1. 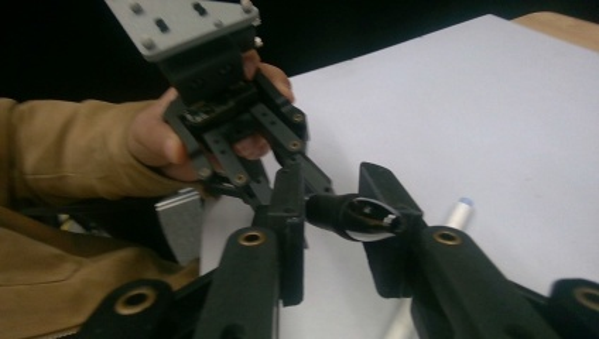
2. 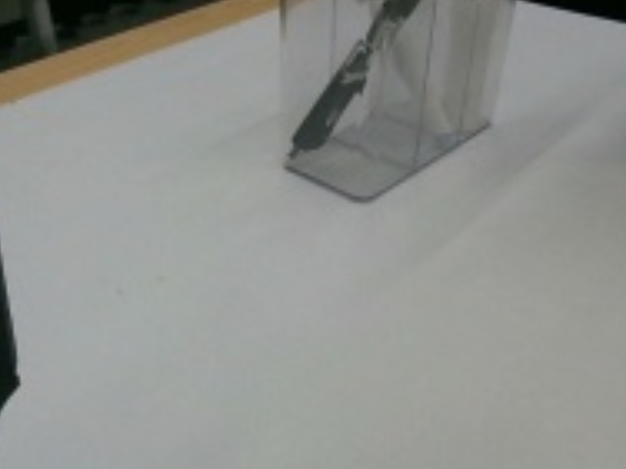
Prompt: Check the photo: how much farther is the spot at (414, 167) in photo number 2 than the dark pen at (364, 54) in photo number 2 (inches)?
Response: 2.2 in more distance.

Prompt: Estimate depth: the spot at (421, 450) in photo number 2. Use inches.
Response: Maybe 9.4 in.

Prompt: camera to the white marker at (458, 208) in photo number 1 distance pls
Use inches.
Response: Approximately 9.6 in.

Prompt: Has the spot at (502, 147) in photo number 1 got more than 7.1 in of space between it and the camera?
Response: Yes.

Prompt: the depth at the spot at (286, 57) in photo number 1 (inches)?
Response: I'd estimate 27.6 in.

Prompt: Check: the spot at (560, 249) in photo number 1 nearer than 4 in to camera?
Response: No.

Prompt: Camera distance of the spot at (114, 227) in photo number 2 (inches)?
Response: Its depth is about 13.7 in.

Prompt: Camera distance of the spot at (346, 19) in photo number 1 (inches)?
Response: I'd estimate 27.5 in.

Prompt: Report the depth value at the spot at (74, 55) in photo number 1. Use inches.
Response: The spot at (74, 55) in photo number 1 sits about 24.2 in away.

